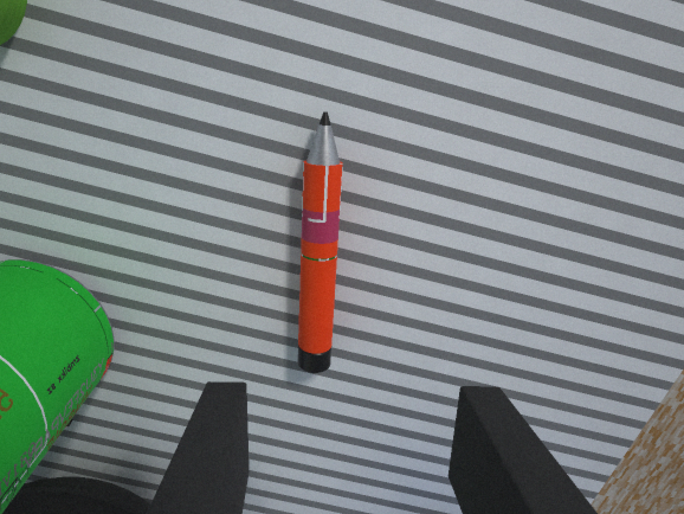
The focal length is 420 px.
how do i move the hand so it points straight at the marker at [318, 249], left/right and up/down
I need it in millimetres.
left 5; up 13
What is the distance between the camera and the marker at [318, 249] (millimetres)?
168
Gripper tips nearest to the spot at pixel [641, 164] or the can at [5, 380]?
can at [5, 380]
